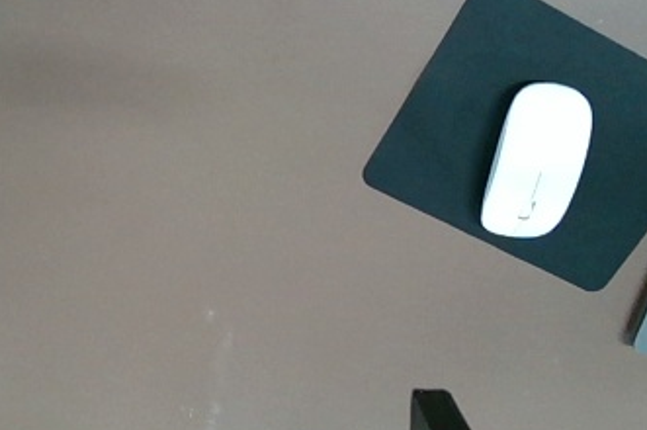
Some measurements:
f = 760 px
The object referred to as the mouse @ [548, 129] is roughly 11.0 centimeters long.
